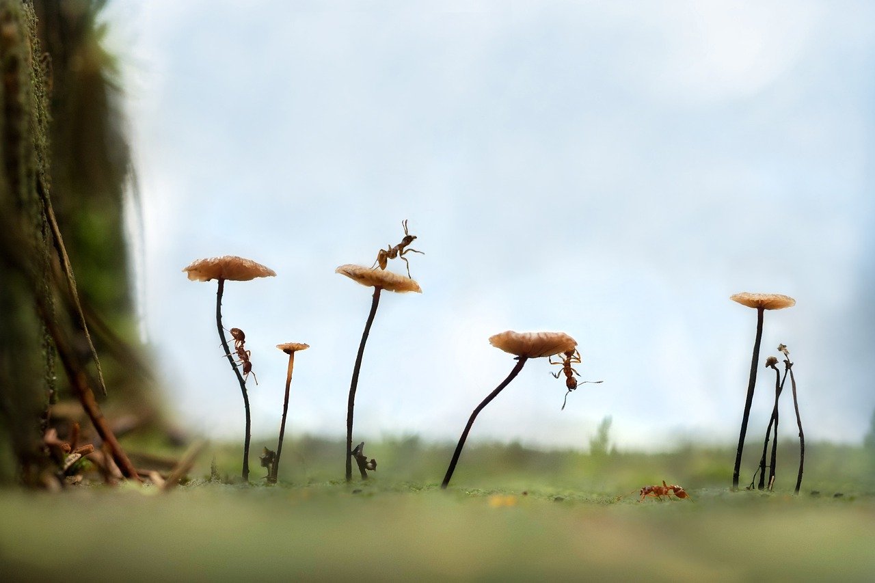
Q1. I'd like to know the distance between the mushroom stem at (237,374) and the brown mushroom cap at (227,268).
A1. 0.013 m.

